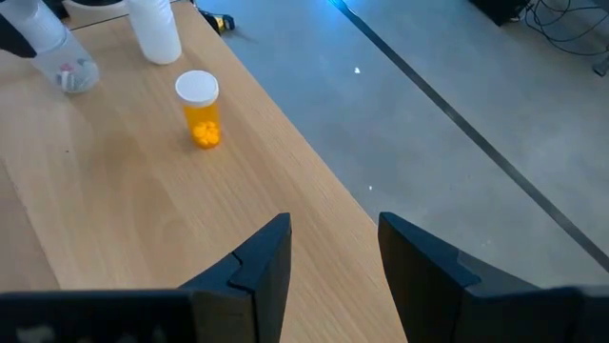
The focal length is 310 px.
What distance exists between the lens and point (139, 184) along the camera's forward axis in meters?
0.22

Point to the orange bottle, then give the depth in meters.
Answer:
(198, 107), 0.199 meters

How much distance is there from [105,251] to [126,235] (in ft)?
0.05

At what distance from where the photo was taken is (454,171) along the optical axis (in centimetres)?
154.3

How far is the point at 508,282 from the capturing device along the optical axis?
0.198ft

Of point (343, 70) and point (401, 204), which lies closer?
point (401, 204)

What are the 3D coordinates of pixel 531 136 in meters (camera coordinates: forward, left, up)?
(1.770, -1.284, 0.207)

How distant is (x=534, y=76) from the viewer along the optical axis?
202.3 centimetres

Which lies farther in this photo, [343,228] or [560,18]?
[560,18]

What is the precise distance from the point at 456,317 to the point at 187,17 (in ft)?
1.12

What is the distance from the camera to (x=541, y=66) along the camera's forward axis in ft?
6.86

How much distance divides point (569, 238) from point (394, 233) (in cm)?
192.2

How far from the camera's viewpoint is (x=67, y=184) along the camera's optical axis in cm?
21.3

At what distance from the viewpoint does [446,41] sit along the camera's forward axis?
6.549ft

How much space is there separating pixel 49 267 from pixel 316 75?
5.159ft

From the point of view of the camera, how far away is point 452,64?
190.8 cm

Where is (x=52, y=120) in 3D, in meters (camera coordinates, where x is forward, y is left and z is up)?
(0.231, 0.196, 0.039)

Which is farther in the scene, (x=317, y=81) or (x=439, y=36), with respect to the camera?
(x=439, y=36)
